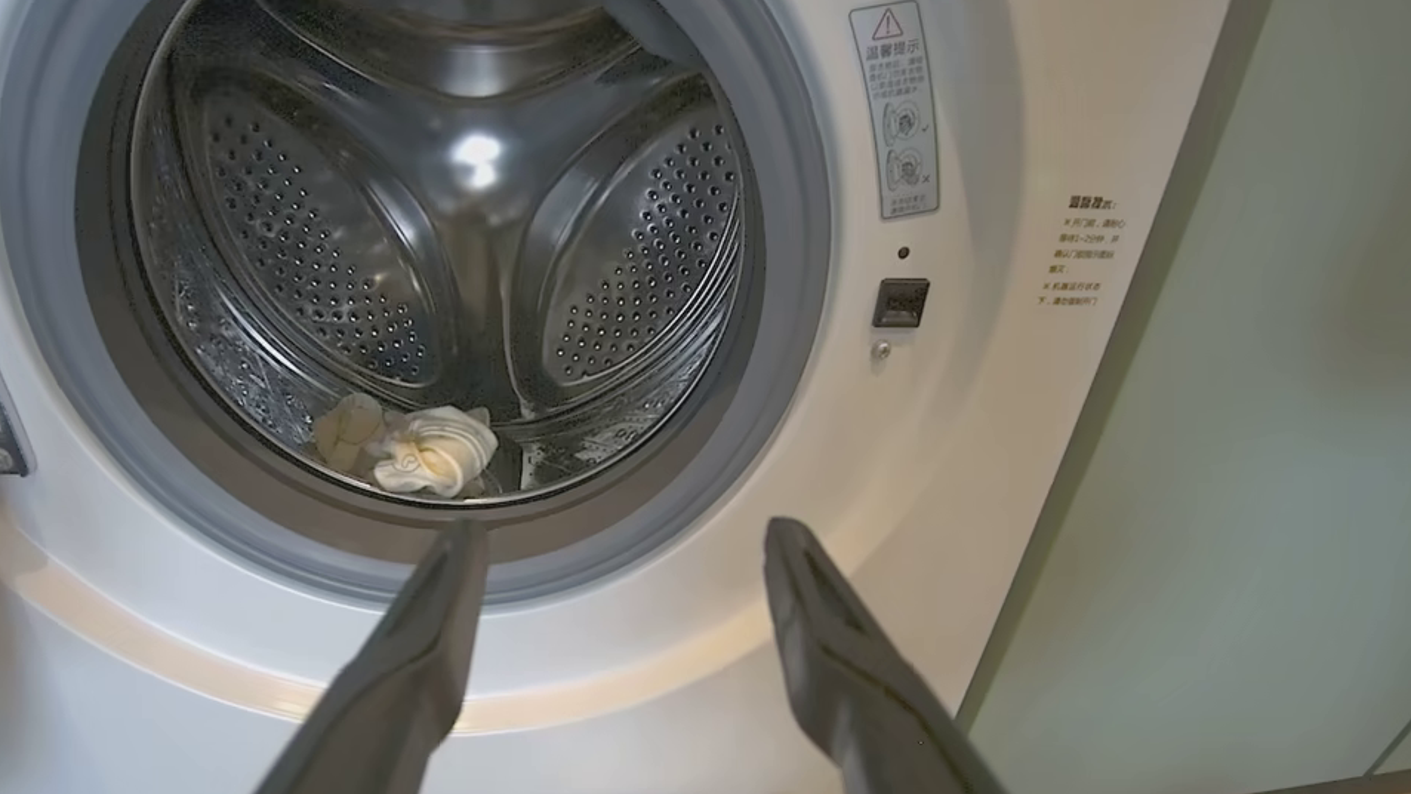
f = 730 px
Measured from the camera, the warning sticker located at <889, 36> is 10 inches away.
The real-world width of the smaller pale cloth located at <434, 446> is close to 3 inches.
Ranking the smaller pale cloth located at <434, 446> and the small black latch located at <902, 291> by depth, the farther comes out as the smaller pale cloth.
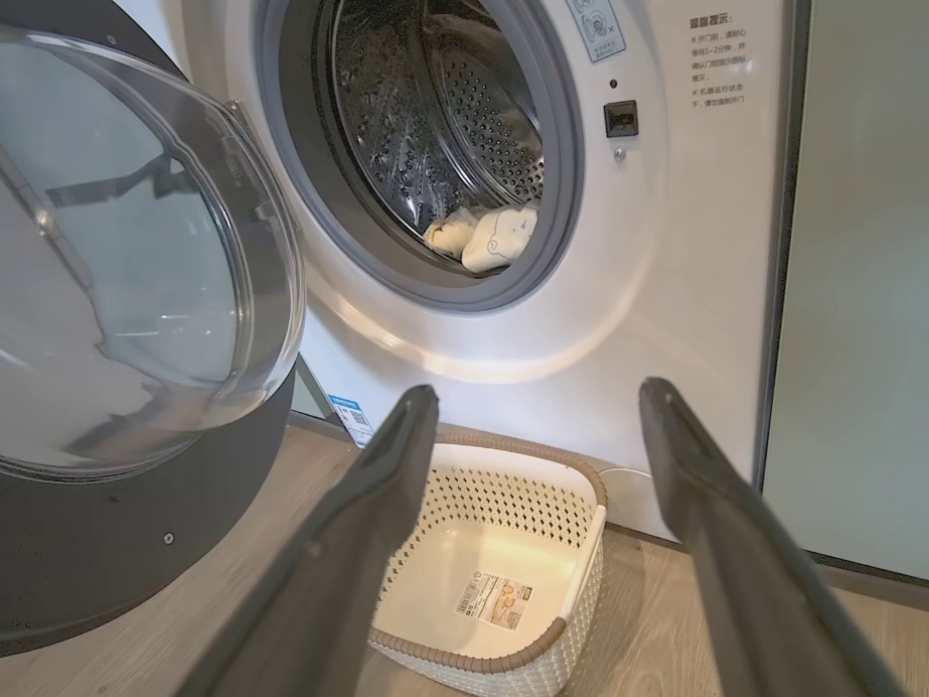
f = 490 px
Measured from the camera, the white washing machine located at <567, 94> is 13 inches away.
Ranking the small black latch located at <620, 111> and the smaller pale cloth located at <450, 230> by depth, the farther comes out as the smaller pale cloth.
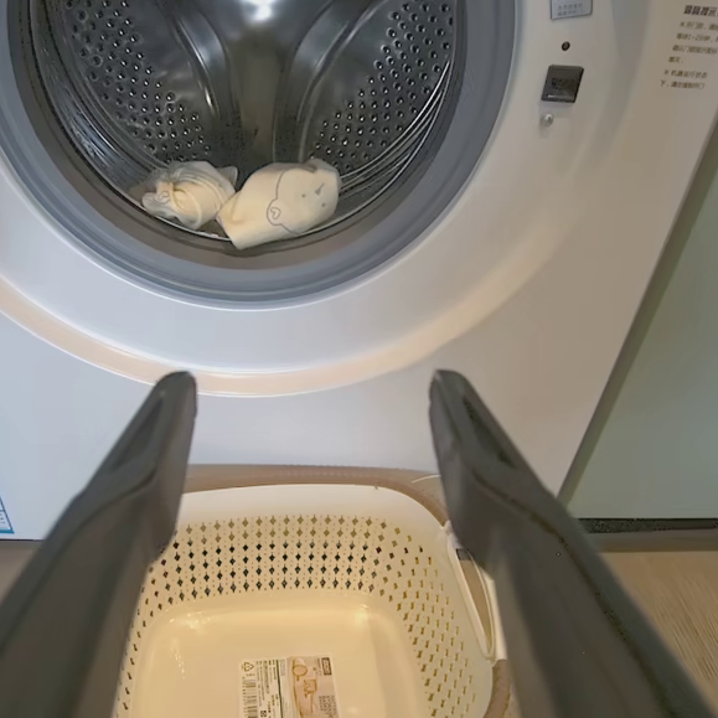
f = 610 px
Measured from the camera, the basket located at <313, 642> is 22 inches away.
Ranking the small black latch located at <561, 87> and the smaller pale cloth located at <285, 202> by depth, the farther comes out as the smaller pale cloth.
